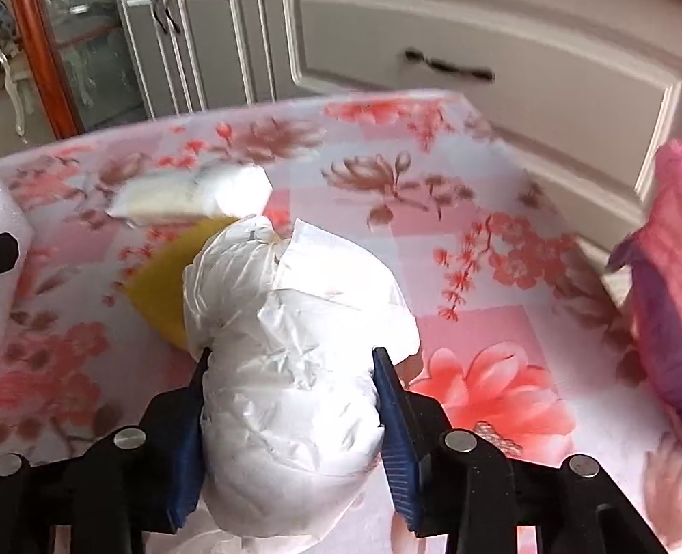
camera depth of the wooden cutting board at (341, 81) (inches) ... No wooden cutting board in view.
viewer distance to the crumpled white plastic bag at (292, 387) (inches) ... 3.8
